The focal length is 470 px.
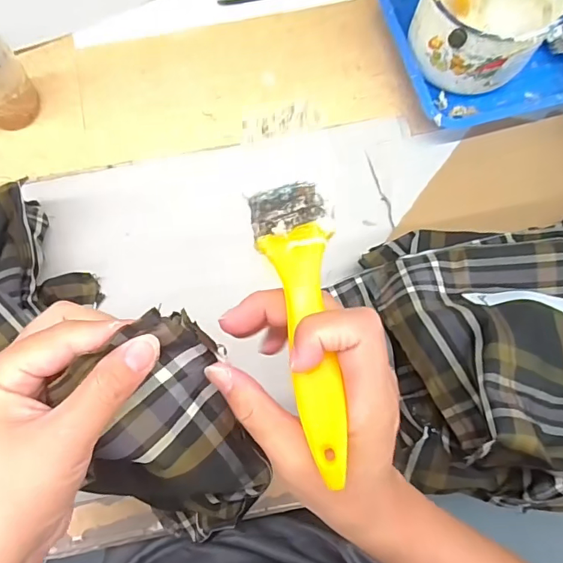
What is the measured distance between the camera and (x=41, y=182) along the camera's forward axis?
0.511 metres

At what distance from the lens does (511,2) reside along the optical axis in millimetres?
575

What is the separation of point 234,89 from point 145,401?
467 millimetres

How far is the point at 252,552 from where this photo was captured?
1.542 feet

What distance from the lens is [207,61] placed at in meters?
0.594

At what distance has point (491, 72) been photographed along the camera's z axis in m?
0.552

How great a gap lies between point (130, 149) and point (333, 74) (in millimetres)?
253

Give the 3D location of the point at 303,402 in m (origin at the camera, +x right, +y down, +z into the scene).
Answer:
(0.009, 0.054, 0.205)

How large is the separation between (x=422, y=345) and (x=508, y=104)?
1.115ft

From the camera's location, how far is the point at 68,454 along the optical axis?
6.66 inches

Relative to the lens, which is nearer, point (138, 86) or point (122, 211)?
point (122, 211)

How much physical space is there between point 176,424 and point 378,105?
0.480 m

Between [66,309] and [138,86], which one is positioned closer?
[66,309]

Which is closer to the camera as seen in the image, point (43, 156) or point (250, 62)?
point (43, 156)

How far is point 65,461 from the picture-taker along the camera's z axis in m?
0.168

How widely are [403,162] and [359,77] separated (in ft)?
0.405

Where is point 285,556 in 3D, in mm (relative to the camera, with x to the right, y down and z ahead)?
(4, 287, 459)

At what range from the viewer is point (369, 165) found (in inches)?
21.80

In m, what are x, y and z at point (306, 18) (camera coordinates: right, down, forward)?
(0.024, -0.310, 0.618)

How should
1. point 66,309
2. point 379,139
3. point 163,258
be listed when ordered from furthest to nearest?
point 379,139, point 163,258, point 66,309

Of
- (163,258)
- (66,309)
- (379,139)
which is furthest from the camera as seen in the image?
(379,139)

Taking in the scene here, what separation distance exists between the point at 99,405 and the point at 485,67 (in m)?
0.531

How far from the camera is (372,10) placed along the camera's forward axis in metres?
0.621
